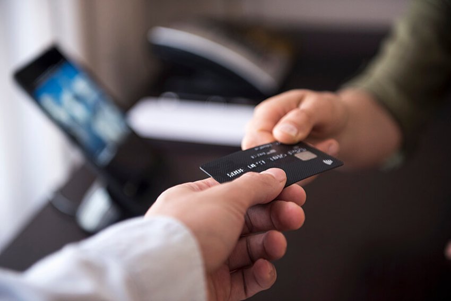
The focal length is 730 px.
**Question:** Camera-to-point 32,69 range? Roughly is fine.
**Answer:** 54 cm.

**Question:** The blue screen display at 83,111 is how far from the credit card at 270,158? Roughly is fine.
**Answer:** 18 cm.

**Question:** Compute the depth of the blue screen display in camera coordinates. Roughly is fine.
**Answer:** 57 cm.

